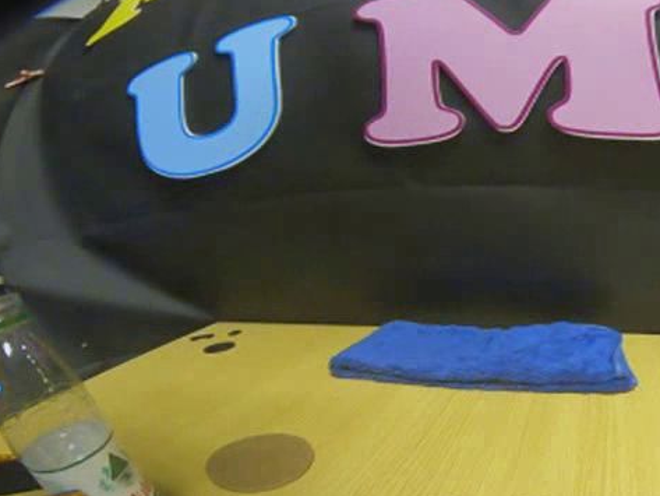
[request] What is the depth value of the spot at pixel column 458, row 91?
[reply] It's roughly 50.3 cm from the lens.
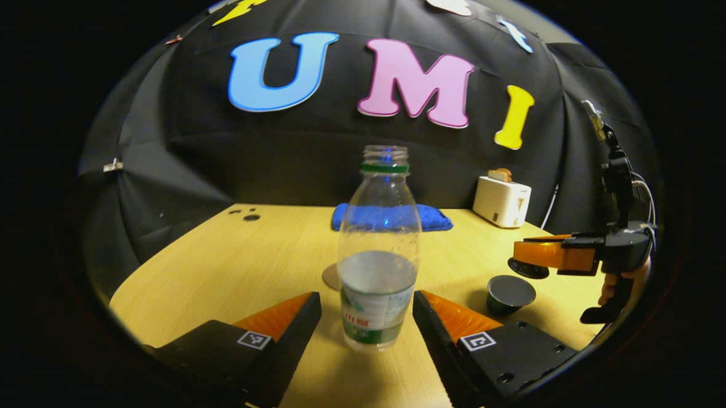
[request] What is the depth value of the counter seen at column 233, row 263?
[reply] It's roughly 27.9 cm from the lens.
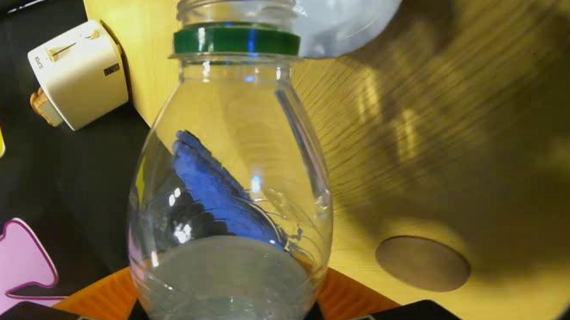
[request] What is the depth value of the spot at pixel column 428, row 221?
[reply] It's roughly 18.8 cm from the lens.
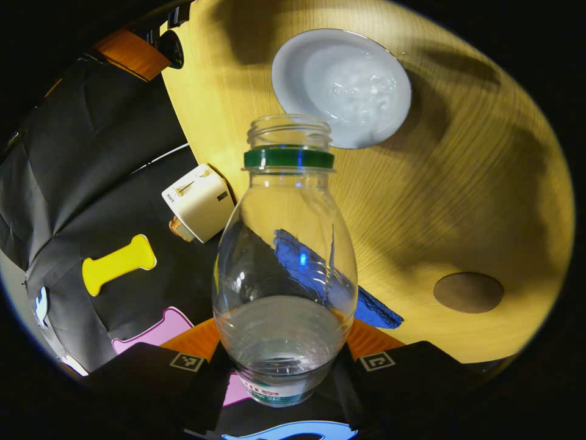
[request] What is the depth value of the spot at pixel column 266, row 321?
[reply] It's roughly 6.5 cm from the lens.
